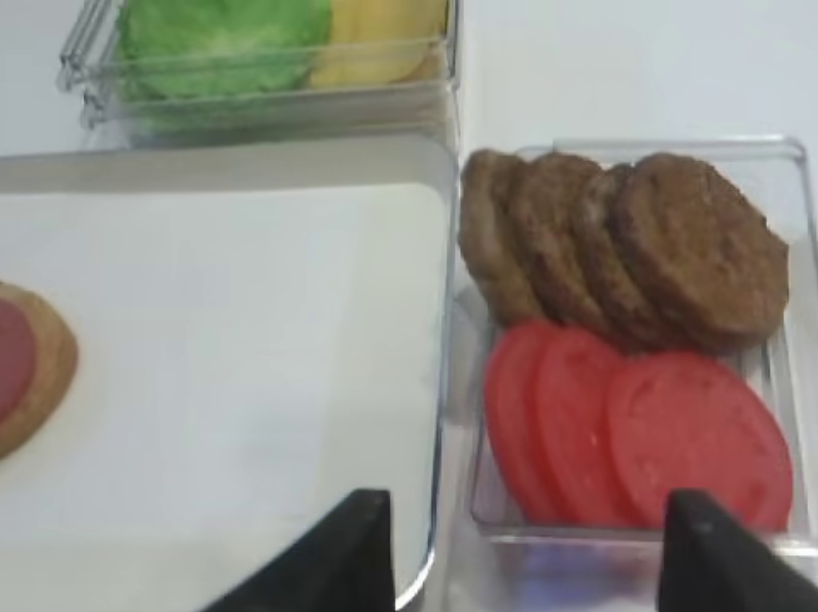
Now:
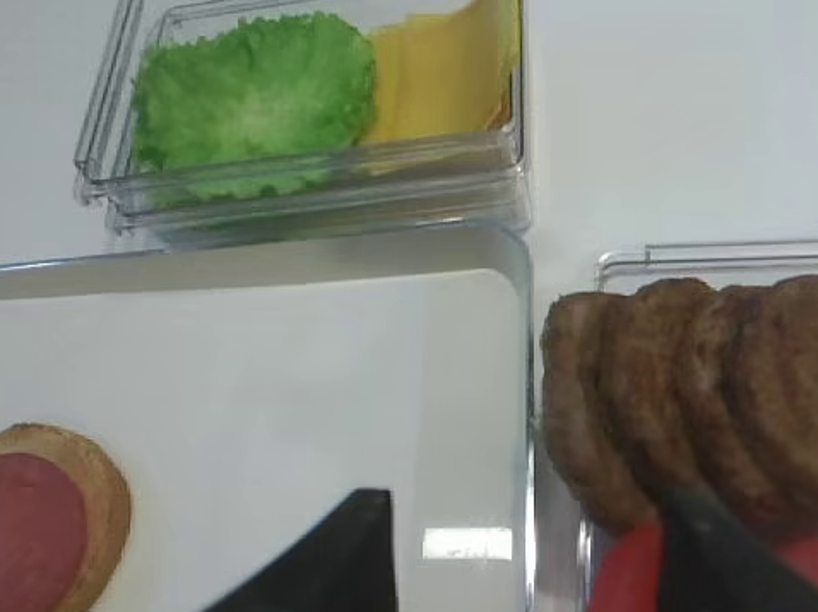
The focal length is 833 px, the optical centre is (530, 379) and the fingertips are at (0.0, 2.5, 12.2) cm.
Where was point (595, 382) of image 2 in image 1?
[504, 209]
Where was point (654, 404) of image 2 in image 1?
[552, 229]
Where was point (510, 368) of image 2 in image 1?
[433, 258]
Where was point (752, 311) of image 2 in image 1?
[633, 169]
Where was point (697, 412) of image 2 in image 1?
[586, 240]
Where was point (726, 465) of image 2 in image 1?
[608, 279]
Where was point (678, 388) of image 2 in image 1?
[572, 226]
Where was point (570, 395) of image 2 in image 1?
[483, 208]
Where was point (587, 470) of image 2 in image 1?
[493, 267]
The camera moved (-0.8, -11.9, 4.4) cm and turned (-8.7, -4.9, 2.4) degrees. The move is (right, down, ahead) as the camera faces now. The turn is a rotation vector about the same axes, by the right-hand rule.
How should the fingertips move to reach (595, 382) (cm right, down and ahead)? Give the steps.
Match in image 1: (504, 209)
Lens distortion: small
With the camera's turn undone = (504, 209) rotated by (8.7, 4.9, -2.4) degrees = (566, 72)
Parallax in y = 72 − 382 = -310 px
Pixels from centre = 72 − 379 = -307 px
Depth = (focal length × move down − pixels from centre × move ahead) / parallax = (833 × (-11.9) − (-307) × 4.4) / (-310) = (-9912.7 − (-1350.8)) / (-310) = -8561.9 / (-310) = 27.6 cm
Right of the camera = (x − centre x) × depth / focal length = (595 − 530) × 27.6 / 833 = 2.2 cm
Down from the camera = (y − centre y) × depth / focal length = (382 − 379) × 27.6 / 833 = 0.1 cm
From the fingertips = (right, down, depth) − fingertips = (2.2, 0.1, 27.6) − (0.0, 2.5, 12.2) = (2.2, -2.4, 15.4) cm
Is that point where the fingertips would close? no
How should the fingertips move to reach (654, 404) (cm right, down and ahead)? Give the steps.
Match in image 1: (552, 229)
Lens distortion: small
With the camera's turn undone = (552, 229) rotated by (8.7, 4.9, -2.4) degrees = (617, 90)
Parallax in y = 90 − 404 = -314 px
Pixels from centre = 90 − 379 = -289 px
Depth = (focal length × move down − pixels from centre × move ahead) / parallax = (833 × (-11.9) − (-289) × 4.4) / (-314) = (-9912.7 − (-1271.6)) / (-314) = -8641.1 / (-314) = 27.5 cm
Right of the camera = (x − centre x) × depth / focal length = (654 − 530) × 27.5 / 833 = 4.1 cm
Down from the camera = (y − centre y) × depth / focal length = (404 − 379) × 27.5 / 833 = 0.8 cm
From the fingertips = (right, down, depth) − fingertips = (4.1, 0.8, 27.5) − (0.0, 2.5, 12.2) = (4.1, -1.7, 15.3) cm
Is that point where the fingertips would close? no
